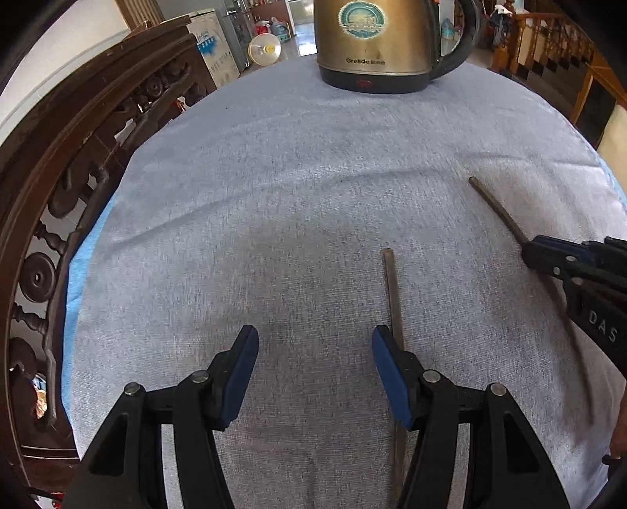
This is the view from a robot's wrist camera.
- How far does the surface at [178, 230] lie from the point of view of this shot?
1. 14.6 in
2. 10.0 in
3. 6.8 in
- 3
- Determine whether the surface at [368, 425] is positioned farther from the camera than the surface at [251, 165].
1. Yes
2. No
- 2
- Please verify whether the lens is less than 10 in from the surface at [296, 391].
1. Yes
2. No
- 1
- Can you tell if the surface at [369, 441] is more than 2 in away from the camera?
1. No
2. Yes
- 2
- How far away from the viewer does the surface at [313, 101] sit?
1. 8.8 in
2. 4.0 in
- 1
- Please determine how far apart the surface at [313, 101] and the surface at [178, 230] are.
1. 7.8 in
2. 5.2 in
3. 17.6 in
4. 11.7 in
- 1
